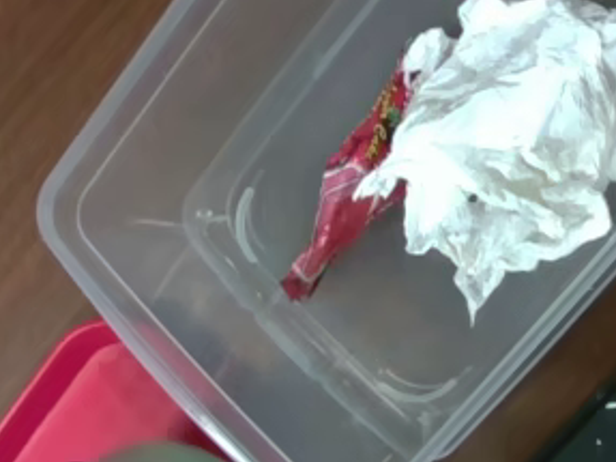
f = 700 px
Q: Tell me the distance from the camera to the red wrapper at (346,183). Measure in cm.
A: 33.0 centimeters
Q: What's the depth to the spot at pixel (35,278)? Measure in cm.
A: 43.5 centimeters
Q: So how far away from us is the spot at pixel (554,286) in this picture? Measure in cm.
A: 30.0 centimeters
